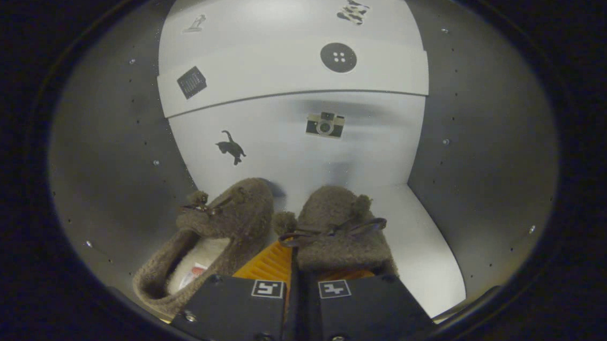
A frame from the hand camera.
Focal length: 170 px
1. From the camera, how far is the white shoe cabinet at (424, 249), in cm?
It's about 13.2 centimeters away.
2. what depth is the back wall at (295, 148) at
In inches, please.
Somewhere near 8.3 inches.
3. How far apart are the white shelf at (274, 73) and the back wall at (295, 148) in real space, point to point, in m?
Around 0.106 meters.
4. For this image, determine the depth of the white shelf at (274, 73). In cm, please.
I'd say 15.3 centimeters.
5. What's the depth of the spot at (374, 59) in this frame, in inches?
Roughly 5.5 inches.
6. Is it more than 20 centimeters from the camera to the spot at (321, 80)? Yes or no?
No
